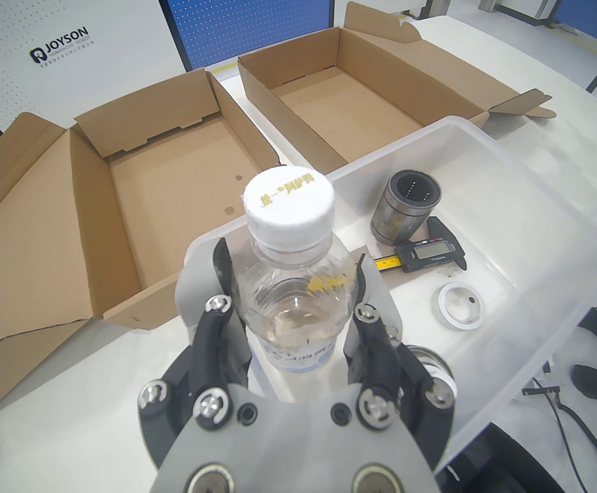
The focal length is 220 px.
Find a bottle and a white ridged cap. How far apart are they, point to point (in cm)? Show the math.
Bottle: pixel (295, 272), depth ≈ 9.8 cm
White ridged cap: pixel (289, 202), depth ≈ 8.1 cm
Offset across the image ≈ 2.7 cm
Depth offset = 9.8 - 8.1 = 1.7 cm
Total distance = √(offset across the image² + depth offset²) = √(2.7² + 1.7²) = 3.2 cm
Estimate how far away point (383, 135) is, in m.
0.344
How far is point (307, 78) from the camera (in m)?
0.425
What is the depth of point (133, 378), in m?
0.213
